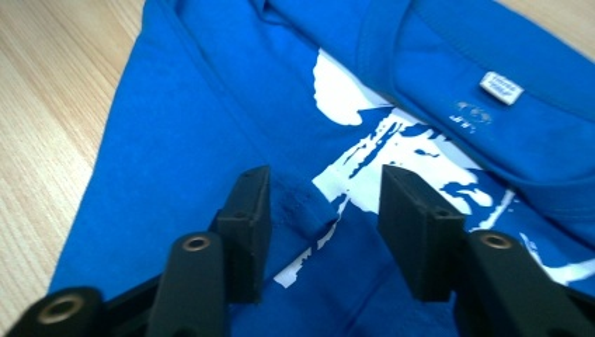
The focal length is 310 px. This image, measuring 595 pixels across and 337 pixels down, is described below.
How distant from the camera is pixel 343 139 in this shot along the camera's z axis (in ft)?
0.415

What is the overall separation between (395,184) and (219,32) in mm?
113

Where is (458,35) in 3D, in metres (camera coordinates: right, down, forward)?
(0.076, -0.063, 0.143)

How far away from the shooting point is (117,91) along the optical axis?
132 mm

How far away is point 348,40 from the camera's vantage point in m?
0.139

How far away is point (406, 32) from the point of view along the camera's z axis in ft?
0.452

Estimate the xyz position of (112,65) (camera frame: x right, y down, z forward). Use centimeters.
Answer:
(-8.5, -4.8, 14.0)

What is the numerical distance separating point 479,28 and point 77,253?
19.7cm

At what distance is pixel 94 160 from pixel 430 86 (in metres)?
0.142

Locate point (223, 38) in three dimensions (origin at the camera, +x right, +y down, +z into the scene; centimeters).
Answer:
(-3.5, -6.2, 14.5)

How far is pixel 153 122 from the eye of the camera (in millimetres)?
127

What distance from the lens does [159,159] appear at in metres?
0.122

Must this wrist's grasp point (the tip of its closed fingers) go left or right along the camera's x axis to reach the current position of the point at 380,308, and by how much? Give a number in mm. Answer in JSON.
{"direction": "right", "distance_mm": 20}

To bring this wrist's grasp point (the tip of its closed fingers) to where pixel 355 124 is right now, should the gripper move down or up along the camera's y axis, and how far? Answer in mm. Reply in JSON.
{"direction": "up", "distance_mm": 25}

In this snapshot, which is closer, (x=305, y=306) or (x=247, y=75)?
(x=305, y=306)

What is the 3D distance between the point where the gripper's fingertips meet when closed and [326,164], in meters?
0.013

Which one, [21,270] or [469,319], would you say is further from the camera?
[21,270]

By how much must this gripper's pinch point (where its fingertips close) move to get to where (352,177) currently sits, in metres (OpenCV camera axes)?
(0.013, -0.003, 0.009)

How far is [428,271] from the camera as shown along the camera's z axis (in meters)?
0.070

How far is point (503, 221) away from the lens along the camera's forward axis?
0.115m

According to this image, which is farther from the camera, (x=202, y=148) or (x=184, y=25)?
(x=184, y=25)

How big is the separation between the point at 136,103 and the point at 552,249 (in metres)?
0.175

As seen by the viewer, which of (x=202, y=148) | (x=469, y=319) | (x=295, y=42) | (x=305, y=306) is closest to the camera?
(x=469, y=319)

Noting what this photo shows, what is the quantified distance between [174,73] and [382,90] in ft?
0.303

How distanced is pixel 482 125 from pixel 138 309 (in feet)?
0.430

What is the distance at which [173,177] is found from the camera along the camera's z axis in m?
0.119

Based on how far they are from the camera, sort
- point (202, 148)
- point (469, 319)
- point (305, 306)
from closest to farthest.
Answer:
point (469, 319), point (305, 306), point (202, 148)
